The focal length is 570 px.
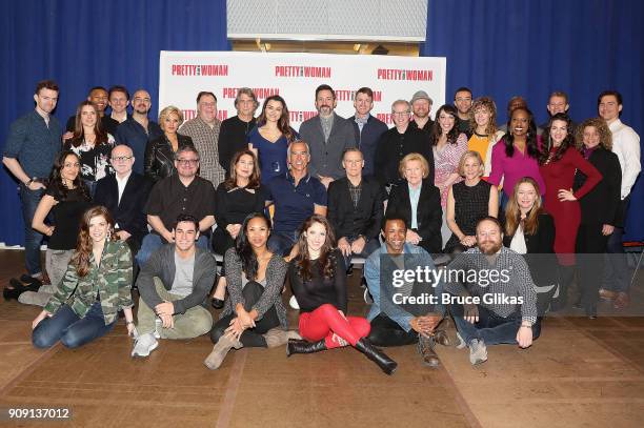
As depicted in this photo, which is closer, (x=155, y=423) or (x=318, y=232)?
(x=155, y=423)

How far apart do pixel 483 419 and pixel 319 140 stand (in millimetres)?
3266

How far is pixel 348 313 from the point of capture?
4910mm

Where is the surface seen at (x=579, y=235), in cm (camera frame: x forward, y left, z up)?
(508, -229, -19)

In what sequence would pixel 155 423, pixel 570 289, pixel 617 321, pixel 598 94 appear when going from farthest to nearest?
pixel 598 94
pixel 570 289
pixel 617 321
pixel 155 423

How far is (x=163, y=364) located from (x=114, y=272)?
795mm

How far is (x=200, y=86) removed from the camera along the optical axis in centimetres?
662

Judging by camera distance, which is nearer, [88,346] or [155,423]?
[155,423]

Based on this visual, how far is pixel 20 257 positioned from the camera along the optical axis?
23.0ft

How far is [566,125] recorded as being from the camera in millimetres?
4910

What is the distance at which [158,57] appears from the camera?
23.4 ft

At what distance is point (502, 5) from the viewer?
721cm

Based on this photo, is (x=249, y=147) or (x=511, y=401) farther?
(x=249, y=147)

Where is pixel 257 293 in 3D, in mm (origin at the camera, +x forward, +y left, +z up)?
(4039, 458, -566)

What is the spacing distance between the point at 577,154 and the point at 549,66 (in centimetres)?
278

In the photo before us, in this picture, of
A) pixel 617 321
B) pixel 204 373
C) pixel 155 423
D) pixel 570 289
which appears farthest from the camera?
pixel 570 289

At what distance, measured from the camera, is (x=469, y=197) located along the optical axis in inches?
192

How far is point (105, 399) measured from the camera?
3.11 meters

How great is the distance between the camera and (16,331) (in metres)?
4.23

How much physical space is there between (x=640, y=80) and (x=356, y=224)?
478cm

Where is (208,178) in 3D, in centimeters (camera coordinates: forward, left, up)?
(561, 111, 35)

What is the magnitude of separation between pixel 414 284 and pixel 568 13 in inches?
195

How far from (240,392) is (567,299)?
3.54 m
